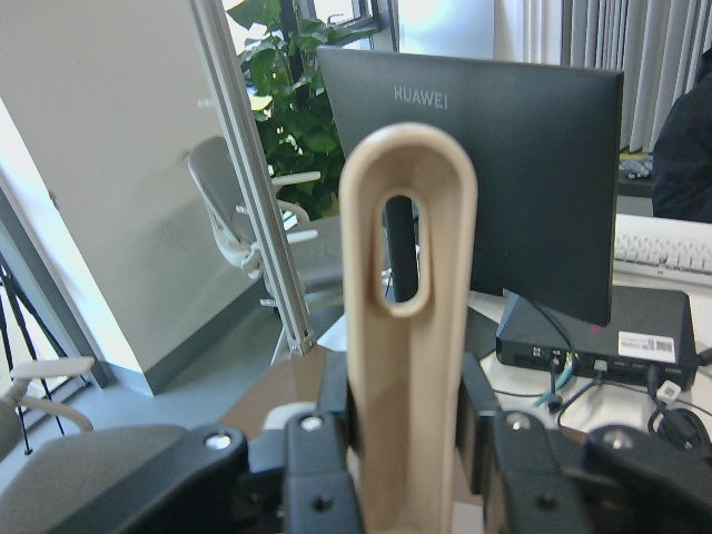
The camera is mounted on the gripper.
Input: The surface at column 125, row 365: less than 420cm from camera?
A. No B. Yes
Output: B
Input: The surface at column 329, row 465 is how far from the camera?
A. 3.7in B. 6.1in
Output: A
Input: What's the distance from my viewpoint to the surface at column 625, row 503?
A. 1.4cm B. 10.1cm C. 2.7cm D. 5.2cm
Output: B
